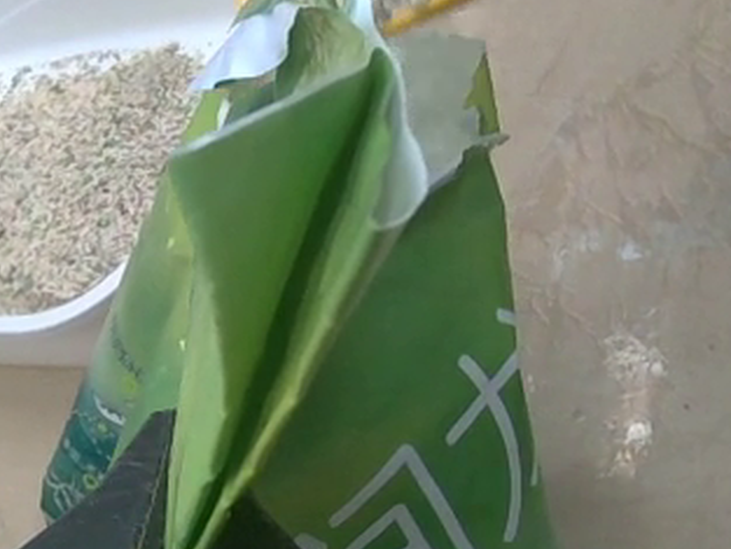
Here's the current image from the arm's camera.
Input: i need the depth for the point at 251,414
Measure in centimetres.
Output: 10
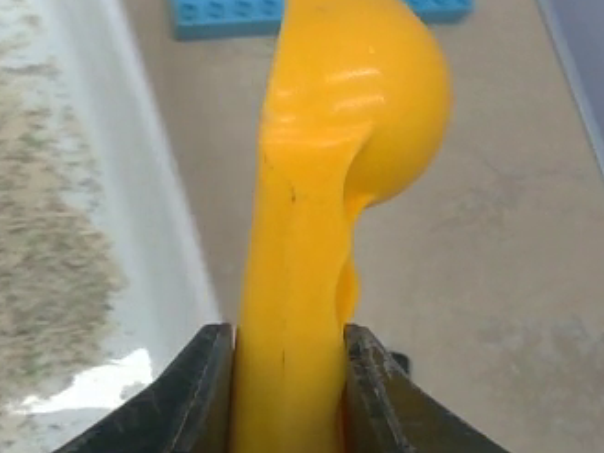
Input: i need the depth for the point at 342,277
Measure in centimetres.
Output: 15
